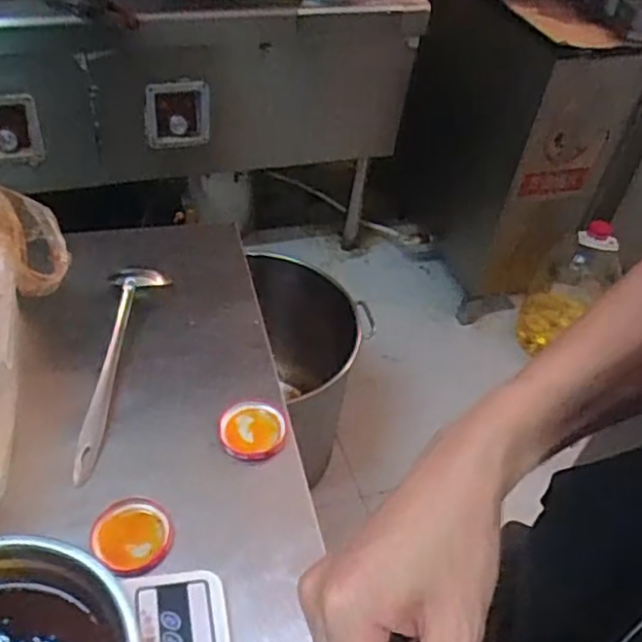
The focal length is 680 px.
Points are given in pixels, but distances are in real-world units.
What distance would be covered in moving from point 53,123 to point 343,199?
1140mm

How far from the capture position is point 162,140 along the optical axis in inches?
61.56

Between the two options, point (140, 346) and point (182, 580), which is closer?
point (182, 580)

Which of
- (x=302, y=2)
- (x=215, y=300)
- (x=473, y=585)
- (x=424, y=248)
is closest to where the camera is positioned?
(x=473, y=585)

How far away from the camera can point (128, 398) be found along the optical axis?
0.673m

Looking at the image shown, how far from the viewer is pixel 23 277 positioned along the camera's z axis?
62.5cm

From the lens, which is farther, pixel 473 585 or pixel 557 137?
pixel 557 137

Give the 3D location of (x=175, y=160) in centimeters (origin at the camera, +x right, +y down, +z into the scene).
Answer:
(-34.8, -38.5, 163.2)

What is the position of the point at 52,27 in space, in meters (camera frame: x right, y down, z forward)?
(-0.491, -0.535, 1.245)

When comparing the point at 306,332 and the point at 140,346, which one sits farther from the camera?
the point at 306,332

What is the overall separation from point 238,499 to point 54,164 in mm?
1143

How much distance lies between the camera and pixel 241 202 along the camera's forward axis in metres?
2.100

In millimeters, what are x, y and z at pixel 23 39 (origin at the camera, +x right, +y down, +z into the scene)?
(-550, -521, 1262)

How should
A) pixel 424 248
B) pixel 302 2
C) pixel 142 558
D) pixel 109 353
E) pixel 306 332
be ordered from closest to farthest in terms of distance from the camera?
pixel 142 558, pixel 109 353, pixel 302 2, pixel 306 332, pixel 424 248

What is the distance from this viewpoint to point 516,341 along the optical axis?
1899 mm

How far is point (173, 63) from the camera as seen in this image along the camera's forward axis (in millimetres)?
1394

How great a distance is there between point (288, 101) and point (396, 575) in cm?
150.6

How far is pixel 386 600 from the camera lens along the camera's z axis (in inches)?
10.41

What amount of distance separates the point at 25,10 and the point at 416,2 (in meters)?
0.828

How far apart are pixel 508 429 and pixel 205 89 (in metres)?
1.336

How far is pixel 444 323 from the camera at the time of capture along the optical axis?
1901 millimetres

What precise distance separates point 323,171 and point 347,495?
107.2cm

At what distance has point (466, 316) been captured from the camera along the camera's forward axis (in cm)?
191.4
